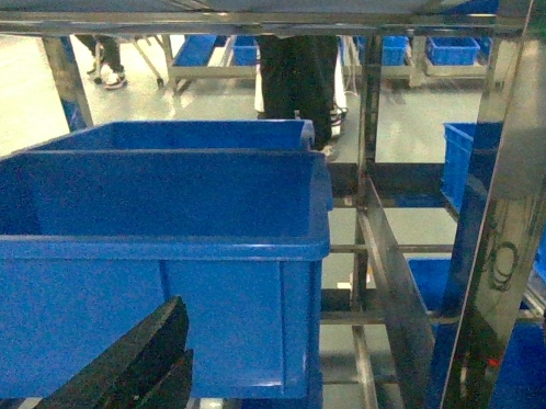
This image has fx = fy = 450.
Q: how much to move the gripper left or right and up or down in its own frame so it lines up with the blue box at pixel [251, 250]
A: It's 7.2 centimeters left and 14.1 centimeters down in the gripper's frame.
